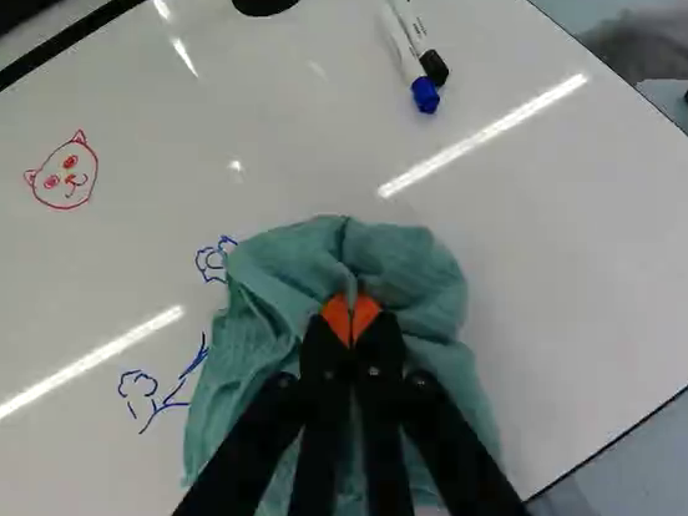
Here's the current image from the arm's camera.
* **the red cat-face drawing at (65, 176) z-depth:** 11.7 inches
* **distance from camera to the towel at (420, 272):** 7.0 inches
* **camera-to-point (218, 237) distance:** 10.0 inches
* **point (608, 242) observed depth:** 8.1 inches
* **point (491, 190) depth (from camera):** 9.0 inches
